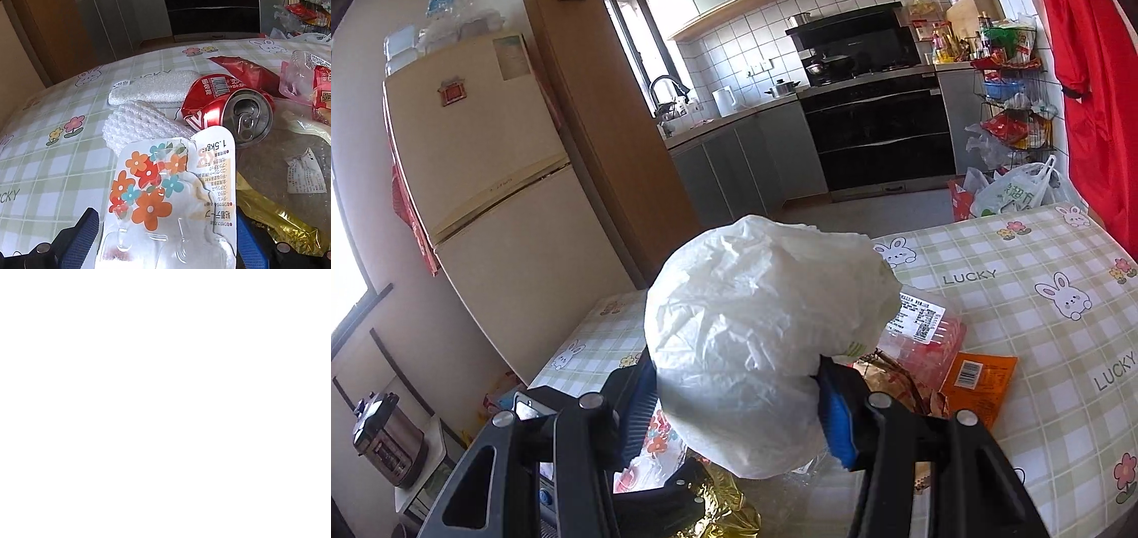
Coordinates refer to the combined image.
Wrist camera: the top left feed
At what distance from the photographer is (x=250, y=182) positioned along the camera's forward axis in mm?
162

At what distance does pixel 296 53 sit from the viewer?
0.227 meters

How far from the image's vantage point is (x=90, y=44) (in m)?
0.836

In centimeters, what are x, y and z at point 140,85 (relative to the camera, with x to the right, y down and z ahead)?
(-3.9, -7.9, 29.8)

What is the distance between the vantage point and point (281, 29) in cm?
120.3

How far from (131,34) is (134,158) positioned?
172.7 cm

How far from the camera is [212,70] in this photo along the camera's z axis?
33.4 centimetres

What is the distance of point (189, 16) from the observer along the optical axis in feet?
5.400

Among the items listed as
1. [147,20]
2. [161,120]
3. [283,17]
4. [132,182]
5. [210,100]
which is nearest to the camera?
[132,182]

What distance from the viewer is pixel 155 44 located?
187.3 centimetres

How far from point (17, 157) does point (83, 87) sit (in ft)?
0.697

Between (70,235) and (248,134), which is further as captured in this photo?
(248,134)

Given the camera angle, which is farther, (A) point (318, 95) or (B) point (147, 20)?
(B) point (147, 20)

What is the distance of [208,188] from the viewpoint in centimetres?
11.6

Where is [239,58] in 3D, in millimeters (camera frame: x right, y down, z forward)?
(124, -130, 289)

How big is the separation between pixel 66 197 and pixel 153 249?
0.489 ft

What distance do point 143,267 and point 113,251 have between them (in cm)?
2.6

